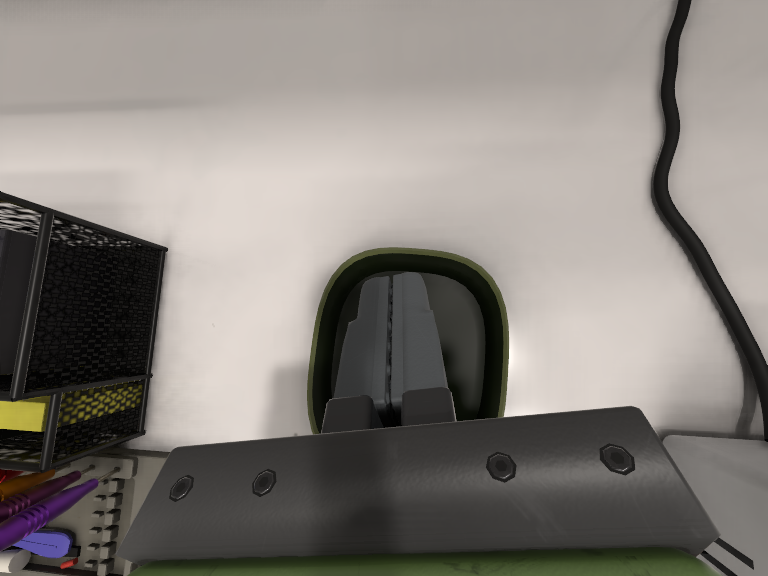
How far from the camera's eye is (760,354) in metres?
0.157

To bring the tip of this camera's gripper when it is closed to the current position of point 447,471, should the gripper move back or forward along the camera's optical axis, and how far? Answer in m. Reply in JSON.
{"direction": "back", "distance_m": 0.074}

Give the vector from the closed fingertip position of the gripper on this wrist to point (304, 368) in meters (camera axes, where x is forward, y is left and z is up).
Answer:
(0.056, 0.051, -0.036)

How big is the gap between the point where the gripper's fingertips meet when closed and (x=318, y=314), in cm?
5.6

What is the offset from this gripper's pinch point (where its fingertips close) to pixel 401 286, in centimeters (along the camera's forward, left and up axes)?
(-1.8, 0.1, 1.0)

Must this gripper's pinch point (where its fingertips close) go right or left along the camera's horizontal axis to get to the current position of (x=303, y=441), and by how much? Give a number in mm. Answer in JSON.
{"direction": "left", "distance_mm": 23}

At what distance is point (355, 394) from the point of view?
81 millimetres

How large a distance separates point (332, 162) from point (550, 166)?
126 mm

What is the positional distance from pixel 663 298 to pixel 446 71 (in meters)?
0.176

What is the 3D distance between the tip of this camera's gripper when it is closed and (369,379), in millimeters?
50

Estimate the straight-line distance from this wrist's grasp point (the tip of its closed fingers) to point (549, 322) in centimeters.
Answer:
9.3

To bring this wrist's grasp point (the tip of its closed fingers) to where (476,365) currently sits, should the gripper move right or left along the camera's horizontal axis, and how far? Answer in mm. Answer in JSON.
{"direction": "right", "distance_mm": 42}

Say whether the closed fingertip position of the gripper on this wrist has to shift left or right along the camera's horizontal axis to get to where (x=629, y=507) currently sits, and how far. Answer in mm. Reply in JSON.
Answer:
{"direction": "right", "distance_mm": 28}

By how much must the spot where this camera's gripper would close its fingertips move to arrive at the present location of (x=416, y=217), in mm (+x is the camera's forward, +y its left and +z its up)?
(60, -12, 50)

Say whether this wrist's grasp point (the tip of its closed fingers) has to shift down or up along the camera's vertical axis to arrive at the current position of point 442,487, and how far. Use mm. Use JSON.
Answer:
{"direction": "down", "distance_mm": 23}

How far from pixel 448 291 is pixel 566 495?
134mm

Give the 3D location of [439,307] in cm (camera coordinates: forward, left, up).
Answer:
(18.0, -3.0, -1.1)

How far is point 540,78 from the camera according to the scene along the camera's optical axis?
19.5 cm

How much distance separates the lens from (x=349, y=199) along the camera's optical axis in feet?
0.646

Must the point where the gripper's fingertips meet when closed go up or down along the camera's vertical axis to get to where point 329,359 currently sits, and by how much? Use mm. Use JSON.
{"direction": "down", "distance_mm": 29}
